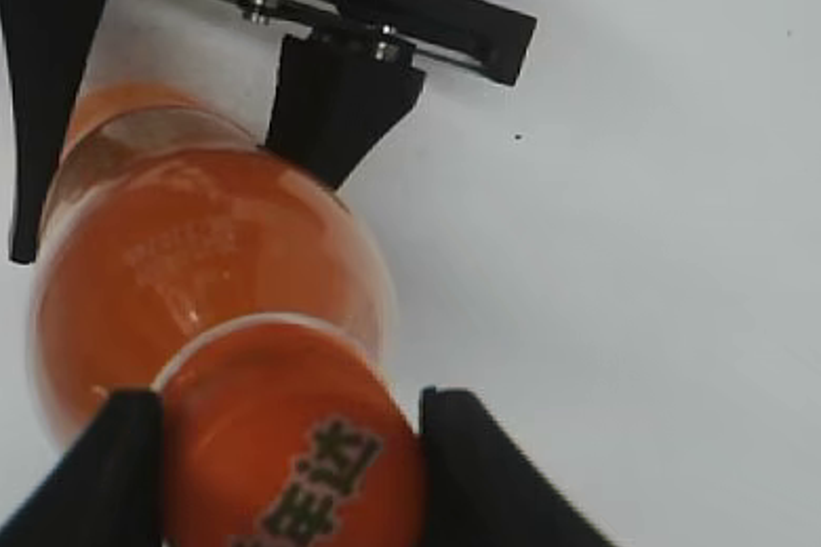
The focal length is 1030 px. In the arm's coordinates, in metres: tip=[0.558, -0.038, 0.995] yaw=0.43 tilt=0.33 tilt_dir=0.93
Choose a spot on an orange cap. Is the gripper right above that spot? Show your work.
Orange cap: pixel (302, 520)
Going straight down, the gripper lands at: (294, 477)
Offset right in the picture ≈ -0.004 m
Offset up in the picture ≈ 0.004 m
Picture right, in the arm's axes = (cos(yaw), sin(yaw)) = (cos(0.43), sin(0.43)) = (0.909, 0.417)
Picture up, in the arm's axes = (-sin(yaw), cos(yaw)) = (-0.417, 0.909)
Move = offset right × picture right + offset up × picture up = -0.004 × (0.909, 0.417) + 0.004 × (-0.417, 0.909) = (-0.005, 0.002) m
Target = tip + move = (0.558, -0.038) + (-0.005, 0.002) = (0.553, -0.036) m
Distance to move = √((-0.005)² + 0.002²) = 0.005 m
Lined up (within 0.02 m)? 0.005 < 0.02, so yes
